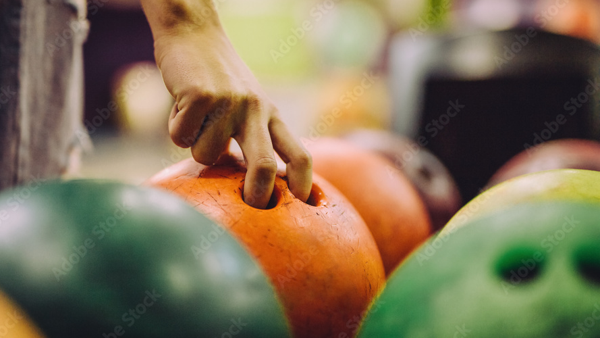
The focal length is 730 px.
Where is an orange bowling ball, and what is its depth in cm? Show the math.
Pixel: (376, 197)
Edges: (324, 137), (418, 244)
Size in pixels = √((418 − 324)² + (244 − 137)²) = 142 px
Physical size ≈ 16.5 cm
Depth = focal length × physical size ÷ size in pixels = 730 × 16.5 ÷ 142 = 84.8 cm
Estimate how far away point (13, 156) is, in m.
0.739
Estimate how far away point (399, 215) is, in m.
0.837
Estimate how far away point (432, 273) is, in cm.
51.4
